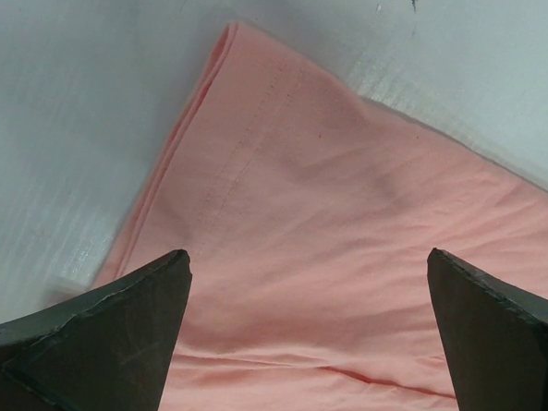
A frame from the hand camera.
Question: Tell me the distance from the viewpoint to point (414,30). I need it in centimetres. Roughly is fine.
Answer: 14

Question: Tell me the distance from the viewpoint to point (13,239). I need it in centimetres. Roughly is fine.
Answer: 16

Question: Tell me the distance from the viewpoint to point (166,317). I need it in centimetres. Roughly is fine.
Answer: 13

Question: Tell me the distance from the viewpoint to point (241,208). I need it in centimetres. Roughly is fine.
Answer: 17

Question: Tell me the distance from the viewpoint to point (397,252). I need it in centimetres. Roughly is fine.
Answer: 18

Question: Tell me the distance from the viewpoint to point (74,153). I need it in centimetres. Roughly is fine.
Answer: 15

